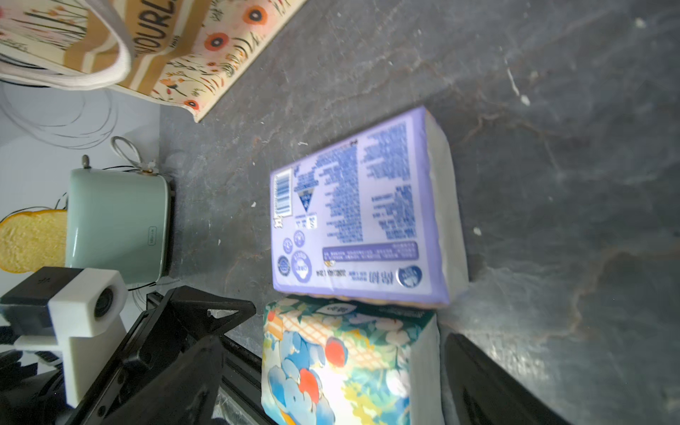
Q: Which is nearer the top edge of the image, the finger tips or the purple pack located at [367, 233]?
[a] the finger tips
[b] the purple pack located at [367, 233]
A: [b]
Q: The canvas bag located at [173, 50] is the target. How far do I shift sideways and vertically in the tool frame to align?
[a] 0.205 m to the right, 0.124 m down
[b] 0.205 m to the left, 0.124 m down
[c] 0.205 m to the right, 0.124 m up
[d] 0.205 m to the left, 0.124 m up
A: [d]
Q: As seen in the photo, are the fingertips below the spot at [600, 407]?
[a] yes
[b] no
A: [b]
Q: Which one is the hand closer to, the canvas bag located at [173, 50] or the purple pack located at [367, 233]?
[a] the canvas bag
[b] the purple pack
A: [b]
